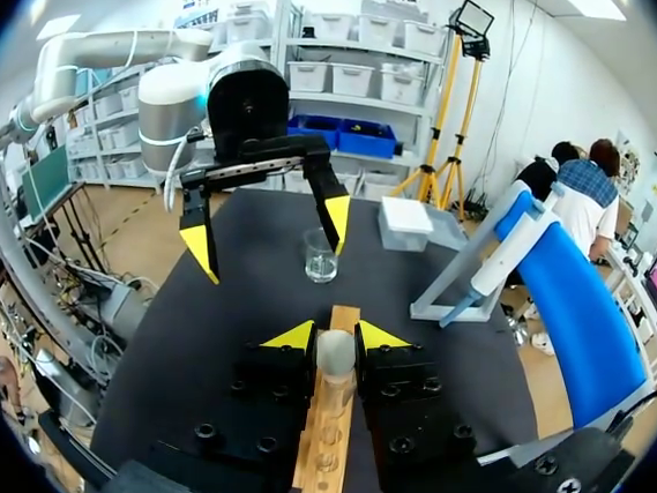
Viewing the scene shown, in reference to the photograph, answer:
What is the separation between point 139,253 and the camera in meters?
1.47

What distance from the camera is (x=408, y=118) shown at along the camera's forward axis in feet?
6.39

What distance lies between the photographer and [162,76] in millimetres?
204

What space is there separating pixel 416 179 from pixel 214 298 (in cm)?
187.9

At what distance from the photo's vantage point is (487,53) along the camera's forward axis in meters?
1.03

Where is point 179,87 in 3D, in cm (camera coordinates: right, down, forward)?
(-19.8, -20.4, 22.3)

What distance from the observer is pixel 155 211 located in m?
1.88

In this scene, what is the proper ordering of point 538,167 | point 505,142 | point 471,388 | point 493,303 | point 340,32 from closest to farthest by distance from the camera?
point 471,388
point 493,303
point 538,167
point 340,32
point 505,142

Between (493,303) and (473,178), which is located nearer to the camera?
(493,303)

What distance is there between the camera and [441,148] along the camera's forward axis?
2.01 m

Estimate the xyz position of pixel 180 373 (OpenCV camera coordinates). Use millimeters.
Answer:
(-223, 193, 281)

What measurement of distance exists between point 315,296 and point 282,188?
170.4 cm

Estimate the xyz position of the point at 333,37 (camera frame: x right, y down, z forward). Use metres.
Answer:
(0.015, -1.462, 1.246)

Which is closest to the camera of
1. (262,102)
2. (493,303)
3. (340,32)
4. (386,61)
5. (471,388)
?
(262,102)

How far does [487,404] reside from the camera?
0.846ft

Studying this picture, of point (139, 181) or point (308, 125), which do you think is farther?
point (139, 181)

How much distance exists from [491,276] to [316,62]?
1.73 meters

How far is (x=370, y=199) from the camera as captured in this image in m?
2.00

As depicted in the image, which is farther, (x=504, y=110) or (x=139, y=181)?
(x=139, y=181)

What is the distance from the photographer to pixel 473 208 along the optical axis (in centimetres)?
226.1

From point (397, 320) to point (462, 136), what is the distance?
69.12 inches

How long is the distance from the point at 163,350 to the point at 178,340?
0.113ft

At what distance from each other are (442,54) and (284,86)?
5.837 ft
